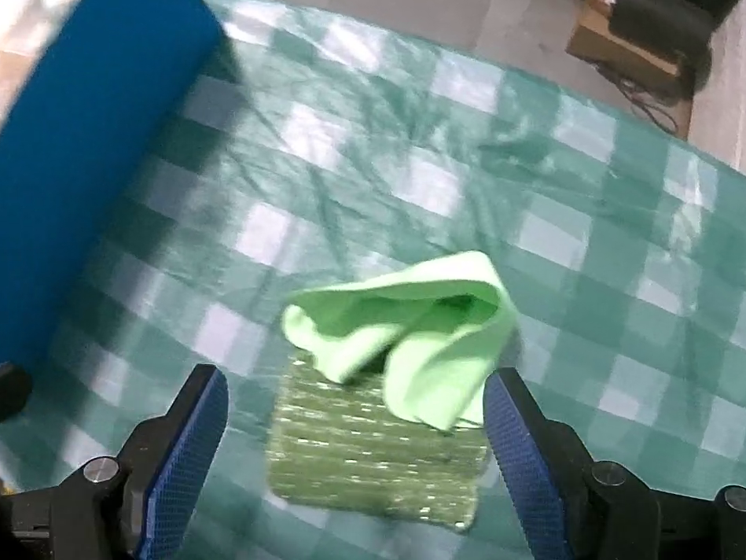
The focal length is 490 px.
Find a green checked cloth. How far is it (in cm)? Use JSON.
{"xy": [711, 343], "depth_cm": 20.4}
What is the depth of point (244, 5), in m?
0.28
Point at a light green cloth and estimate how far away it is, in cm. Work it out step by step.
Position in the image: (441, 318)
Opposite edges: (322, 373), (513, 327)
Size in the image = sqrt((513 - 322)^2 + (373 - 327)^2) = 196 px
Actual size ≈ 9.0 cm
Distance from the camera = focal length * actual size / size in the image = 490 * 9.0 / 196 = 22.5 cm
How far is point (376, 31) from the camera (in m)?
0.26
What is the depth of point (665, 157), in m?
0.22
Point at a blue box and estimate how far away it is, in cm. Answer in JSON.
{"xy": [130, 48], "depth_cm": 21.8}
